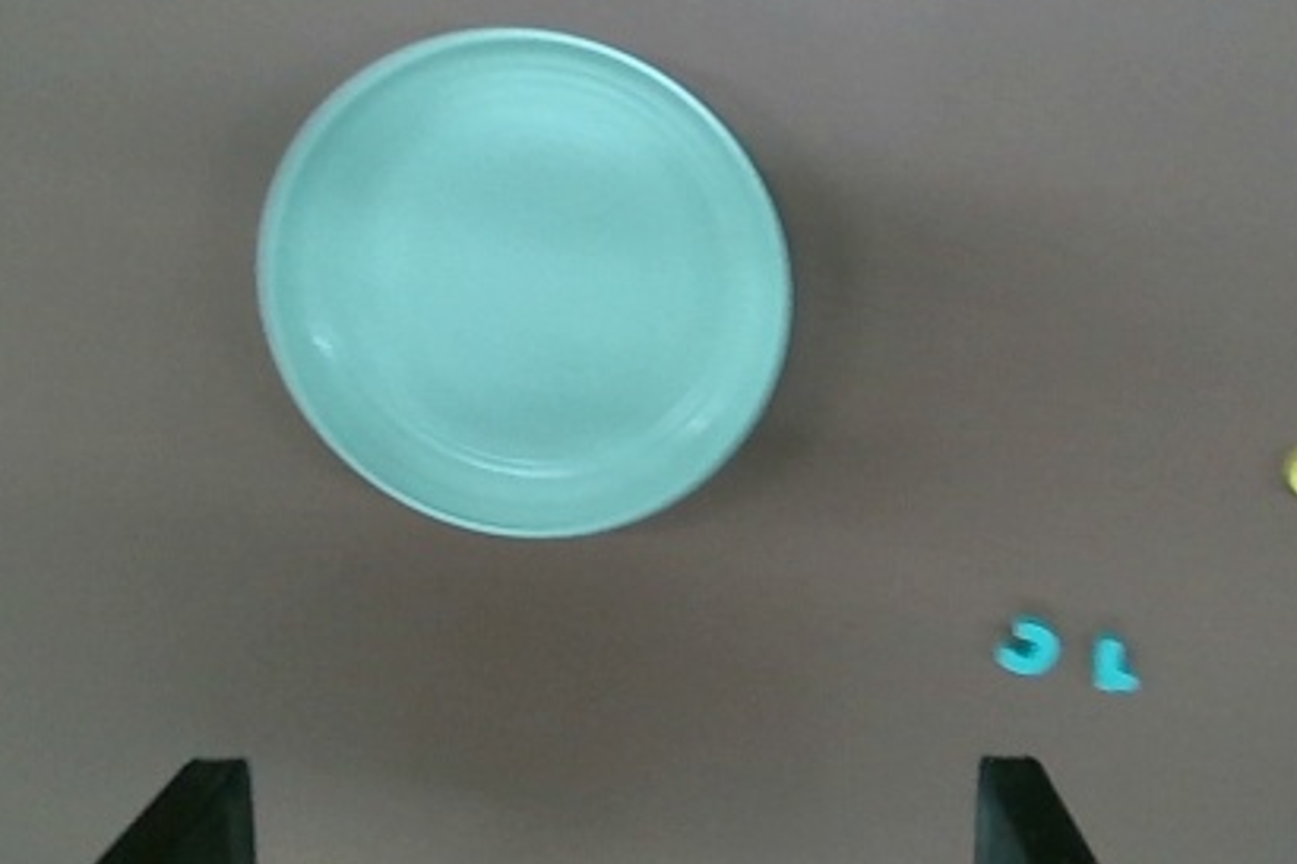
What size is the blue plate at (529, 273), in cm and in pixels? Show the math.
Real size ≈ 19.8 cm
Opposite edges: (336, 94), (711, 470)
Size in the image = √((711 - 336)² + (470 - 94)²) = 531 px
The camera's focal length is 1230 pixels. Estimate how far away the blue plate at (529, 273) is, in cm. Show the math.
Distance from the camera = focal length × real size / size in the image = 1230 × 19.8 / 531 = 45.9 cm
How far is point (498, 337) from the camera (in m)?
0.487
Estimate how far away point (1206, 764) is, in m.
0.543
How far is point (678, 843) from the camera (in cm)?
56.0
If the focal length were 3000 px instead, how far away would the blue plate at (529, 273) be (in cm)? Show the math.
Distance from the camera = focal length × real size / size in the image = 3000 × 19.8 / 531 = 111.9 cm
